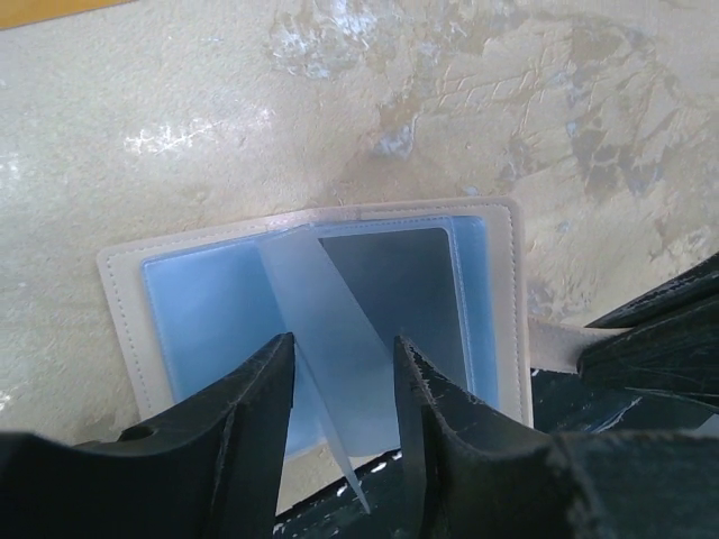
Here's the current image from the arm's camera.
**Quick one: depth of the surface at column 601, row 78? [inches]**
Roughly 9.4 in

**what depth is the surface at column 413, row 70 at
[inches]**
Roughly 7.4 in

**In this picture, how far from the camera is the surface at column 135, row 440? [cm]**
Roughly 6.6 cm

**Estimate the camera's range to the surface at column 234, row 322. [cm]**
Roughly 16.5 cm

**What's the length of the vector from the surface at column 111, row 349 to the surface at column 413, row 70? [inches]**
Roughly 6.4 in

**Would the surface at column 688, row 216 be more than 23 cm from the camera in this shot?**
Yes

